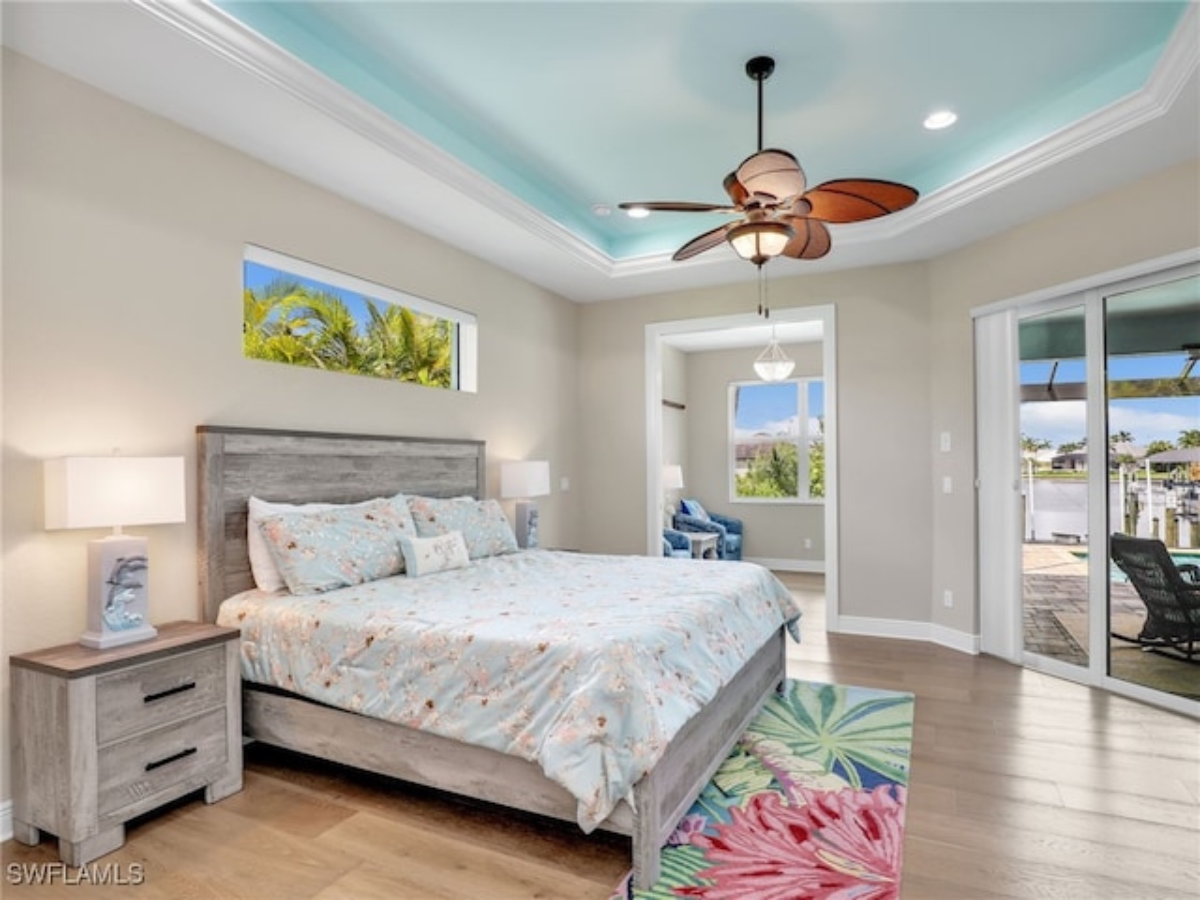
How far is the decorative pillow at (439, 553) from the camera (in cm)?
344.1
